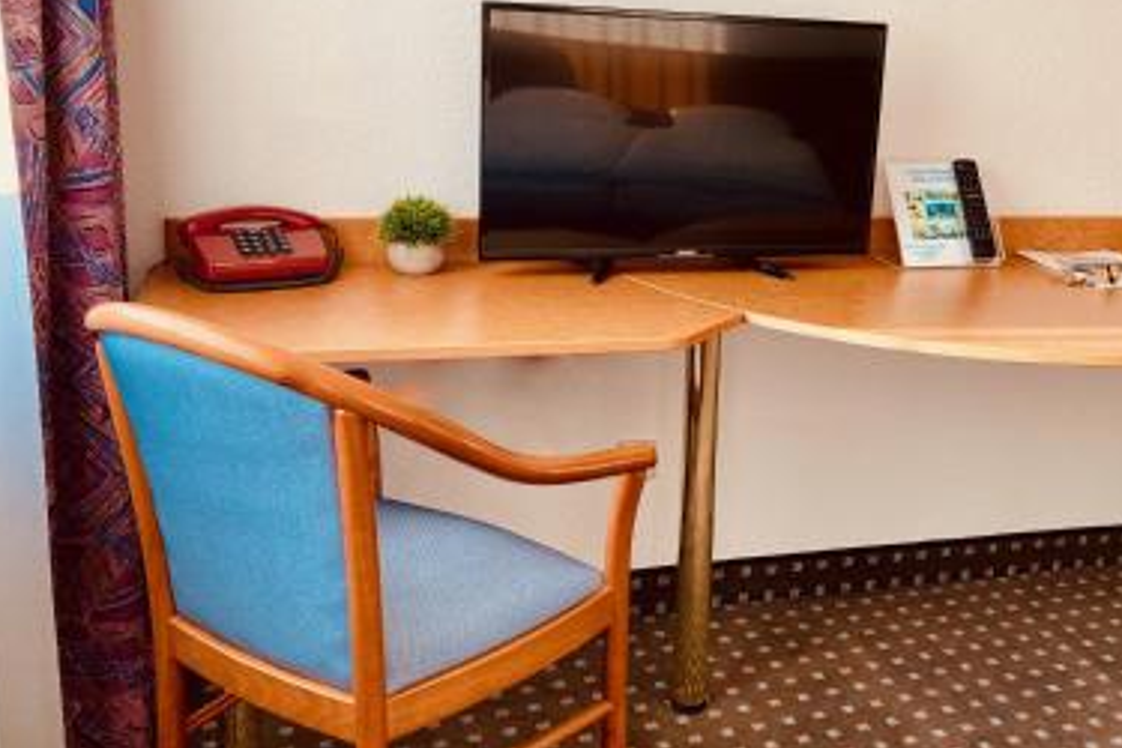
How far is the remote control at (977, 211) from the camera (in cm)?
251.6
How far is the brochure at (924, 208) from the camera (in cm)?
249.4
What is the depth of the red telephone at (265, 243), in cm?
206.4
